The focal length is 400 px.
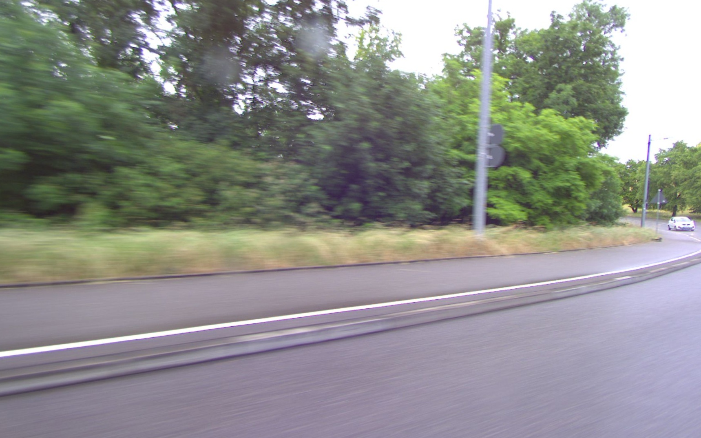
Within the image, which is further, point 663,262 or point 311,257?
point 663,262

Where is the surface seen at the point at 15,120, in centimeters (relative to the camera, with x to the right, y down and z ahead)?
(-602, -170, 720)

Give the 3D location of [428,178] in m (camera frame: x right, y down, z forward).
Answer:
(2.77, -1.40, 14.26)

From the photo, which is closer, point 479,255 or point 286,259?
point 286,259

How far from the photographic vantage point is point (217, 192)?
10.4 meters

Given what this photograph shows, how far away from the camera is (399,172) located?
13.1 meters

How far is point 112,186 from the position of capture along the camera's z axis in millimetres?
8605

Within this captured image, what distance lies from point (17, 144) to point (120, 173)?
1.78m

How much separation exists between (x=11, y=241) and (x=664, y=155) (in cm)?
8925

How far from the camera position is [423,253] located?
10.2 meters

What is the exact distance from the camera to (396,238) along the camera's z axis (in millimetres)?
9535

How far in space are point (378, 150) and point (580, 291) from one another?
644 centimetres

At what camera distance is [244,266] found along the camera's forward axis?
7.45 m

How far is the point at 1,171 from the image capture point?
26.5 ft

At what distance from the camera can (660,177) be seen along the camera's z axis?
230 ft

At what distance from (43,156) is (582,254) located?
14.6 m

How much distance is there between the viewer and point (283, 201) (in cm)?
1149

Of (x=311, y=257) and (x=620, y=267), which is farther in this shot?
(x=620, y=267)

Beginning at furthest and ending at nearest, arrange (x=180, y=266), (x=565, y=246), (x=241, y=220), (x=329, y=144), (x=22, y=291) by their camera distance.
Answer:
(x=565, y=246), (x=329, y=144), (x=241, y=220), (x=180, y=266), (x=22, y=291)

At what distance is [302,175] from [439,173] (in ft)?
18.8

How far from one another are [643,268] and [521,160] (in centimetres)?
611

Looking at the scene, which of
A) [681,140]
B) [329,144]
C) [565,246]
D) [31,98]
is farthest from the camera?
[681,140]

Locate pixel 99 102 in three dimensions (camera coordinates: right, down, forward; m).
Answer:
(-5.74, -2.56, 9.16)
